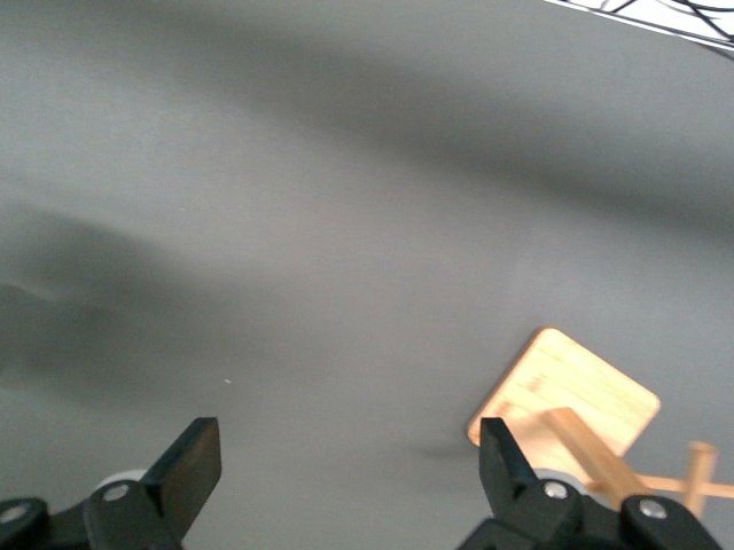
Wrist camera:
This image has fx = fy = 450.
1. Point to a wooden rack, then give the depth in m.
<568, 400>, 0.507 m
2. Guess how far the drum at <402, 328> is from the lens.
no drum in view
